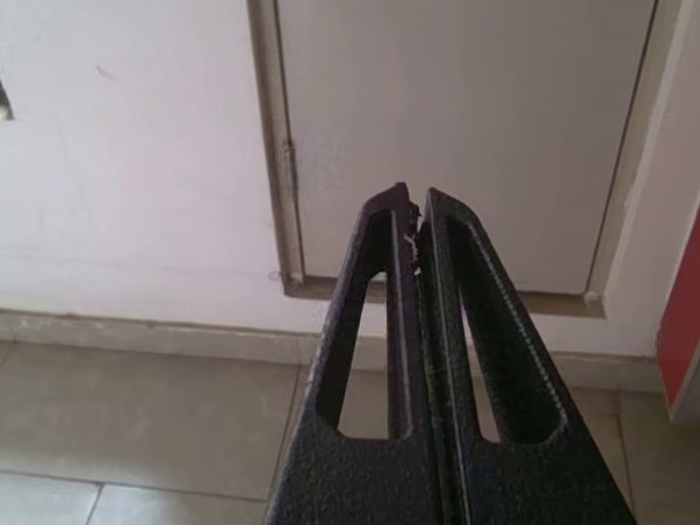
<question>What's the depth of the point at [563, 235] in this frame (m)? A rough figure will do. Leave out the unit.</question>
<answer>1.3</answer>
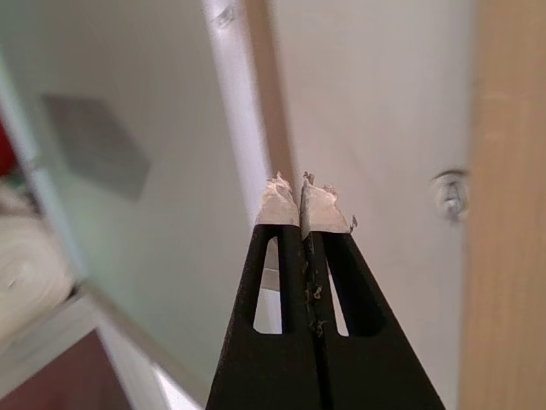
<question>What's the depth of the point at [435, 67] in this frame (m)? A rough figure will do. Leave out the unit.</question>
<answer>0.4</answer>
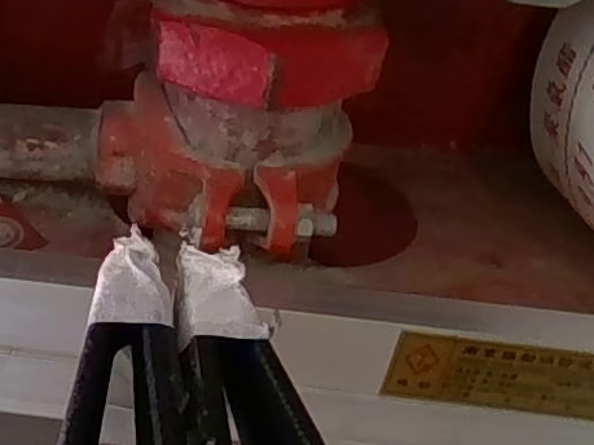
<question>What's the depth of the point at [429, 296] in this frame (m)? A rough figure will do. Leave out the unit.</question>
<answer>0.3</answer>
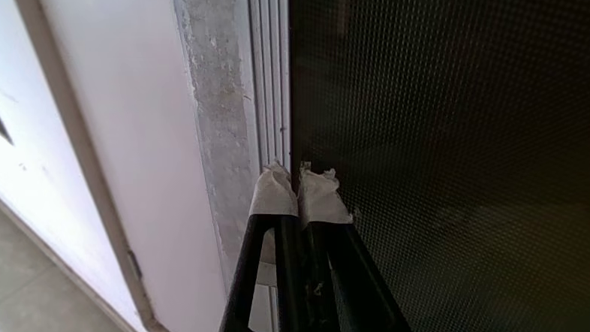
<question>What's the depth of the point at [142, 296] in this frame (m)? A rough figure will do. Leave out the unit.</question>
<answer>1.2</answer>
